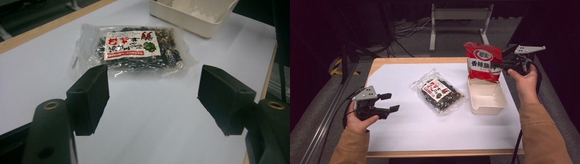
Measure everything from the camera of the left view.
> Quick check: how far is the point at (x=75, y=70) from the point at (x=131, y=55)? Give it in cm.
About 12.4 centimetres.
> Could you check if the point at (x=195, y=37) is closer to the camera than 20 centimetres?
Nope.
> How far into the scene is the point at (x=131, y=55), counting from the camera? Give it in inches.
About 12.4 inches.
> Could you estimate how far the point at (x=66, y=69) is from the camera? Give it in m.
About 0.312 metres.
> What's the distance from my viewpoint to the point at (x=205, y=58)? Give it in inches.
About 14.3 inches.
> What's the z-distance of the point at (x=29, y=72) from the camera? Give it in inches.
About 11.9 inches.
